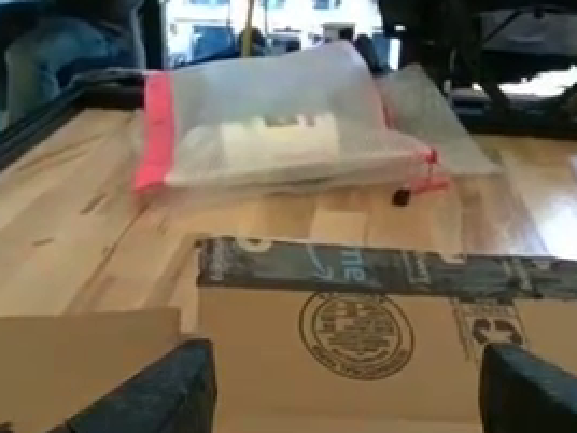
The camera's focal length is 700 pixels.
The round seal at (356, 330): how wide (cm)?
Approx. 5.3 cm.
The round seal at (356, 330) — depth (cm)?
Approx. 31.7 cm.
